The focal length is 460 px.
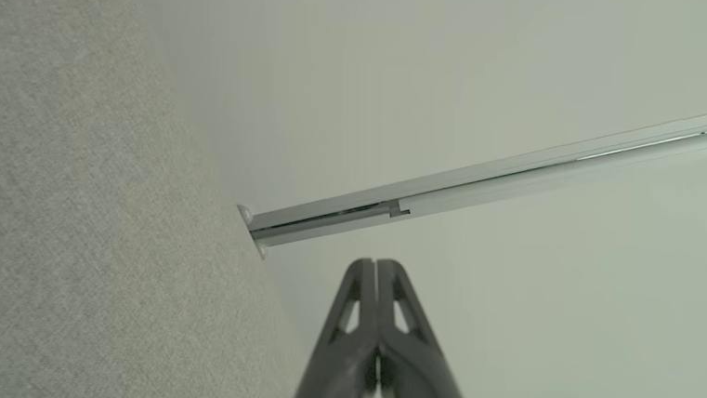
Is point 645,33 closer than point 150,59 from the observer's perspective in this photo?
No

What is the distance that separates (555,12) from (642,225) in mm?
396

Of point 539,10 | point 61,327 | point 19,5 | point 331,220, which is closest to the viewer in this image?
point 61,327

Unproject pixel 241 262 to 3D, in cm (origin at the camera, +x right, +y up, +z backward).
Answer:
(-9.7, -5.5, -39.3)

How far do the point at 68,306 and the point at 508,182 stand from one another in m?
0.69

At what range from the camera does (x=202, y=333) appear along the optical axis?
0.29 metres

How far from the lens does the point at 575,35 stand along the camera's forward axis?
66.0cm

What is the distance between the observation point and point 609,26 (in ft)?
2.13

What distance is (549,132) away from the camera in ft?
2.37

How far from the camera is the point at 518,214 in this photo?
2.556 ft

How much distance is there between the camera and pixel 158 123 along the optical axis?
327 millimetres

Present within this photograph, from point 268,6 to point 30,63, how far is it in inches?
19.12

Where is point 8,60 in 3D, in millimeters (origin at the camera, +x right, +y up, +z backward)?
(-150, 60, -209)

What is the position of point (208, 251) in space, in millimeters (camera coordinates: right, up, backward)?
(-106, -39, -336)

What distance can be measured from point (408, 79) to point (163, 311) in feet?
1.75

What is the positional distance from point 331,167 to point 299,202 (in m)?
0.09

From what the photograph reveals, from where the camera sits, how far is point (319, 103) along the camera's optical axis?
28.23 inches

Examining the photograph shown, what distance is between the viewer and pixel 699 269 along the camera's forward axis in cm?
78.8

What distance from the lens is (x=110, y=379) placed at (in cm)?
20.5

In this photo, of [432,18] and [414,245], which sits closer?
[432,18]

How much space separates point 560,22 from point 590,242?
377 mm

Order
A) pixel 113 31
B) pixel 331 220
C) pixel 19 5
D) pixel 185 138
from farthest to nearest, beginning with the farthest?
pixel 331 220, pixel 185 138, pixel 113 31, pixel 19 5

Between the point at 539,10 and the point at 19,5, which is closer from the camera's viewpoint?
the point at 19,5
